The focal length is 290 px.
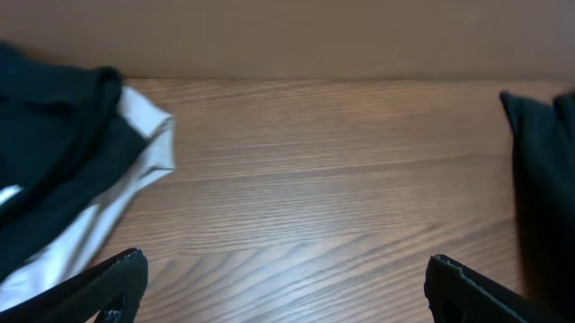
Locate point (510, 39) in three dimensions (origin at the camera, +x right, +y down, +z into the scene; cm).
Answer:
(36.7, -20.4, 47.6)

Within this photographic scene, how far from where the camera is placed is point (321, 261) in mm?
333

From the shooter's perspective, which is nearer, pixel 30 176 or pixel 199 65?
pixel 30 176

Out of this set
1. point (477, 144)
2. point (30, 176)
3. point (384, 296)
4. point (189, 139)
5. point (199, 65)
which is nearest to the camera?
point (30, 176)

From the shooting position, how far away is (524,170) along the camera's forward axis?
453 millimetres

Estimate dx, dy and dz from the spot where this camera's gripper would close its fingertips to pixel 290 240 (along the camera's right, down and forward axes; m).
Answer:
(0.004, 0.056, 0.243)

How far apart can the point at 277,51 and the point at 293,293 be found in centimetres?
30.8

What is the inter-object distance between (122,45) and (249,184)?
0.227 m

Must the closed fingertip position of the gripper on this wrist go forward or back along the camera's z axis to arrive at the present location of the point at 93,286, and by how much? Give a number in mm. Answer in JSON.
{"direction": "back", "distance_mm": 25}

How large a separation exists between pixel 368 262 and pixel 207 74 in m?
0.332

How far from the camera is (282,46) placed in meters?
0.395

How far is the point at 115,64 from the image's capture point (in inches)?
14.72

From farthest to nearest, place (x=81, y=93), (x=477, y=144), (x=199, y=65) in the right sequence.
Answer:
(x=477, y=144)
(x=199, y=65)
(x=81, y=93)

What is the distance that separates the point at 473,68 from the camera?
531 millimetres

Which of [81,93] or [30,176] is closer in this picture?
[30,176]

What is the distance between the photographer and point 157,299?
285 millimetres

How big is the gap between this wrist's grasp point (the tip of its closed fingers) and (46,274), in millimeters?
211

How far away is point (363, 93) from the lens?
47.8cm

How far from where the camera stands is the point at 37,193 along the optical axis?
0.212 metres

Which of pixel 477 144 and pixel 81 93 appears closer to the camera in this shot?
pixel 81 93

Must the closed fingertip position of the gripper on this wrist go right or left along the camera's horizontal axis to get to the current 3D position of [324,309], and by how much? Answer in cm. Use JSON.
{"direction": "right", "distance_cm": 4.0}

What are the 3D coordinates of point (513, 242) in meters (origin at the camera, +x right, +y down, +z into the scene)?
(0.306, 0.109, 0.392)

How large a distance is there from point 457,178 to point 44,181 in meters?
0.481

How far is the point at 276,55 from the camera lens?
0.407m

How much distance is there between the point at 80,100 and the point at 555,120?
69.6 centimetres

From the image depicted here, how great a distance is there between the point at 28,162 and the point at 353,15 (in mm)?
365

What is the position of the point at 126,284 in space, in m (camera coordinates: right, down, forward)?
(-0.047, 0.036, 0.084)
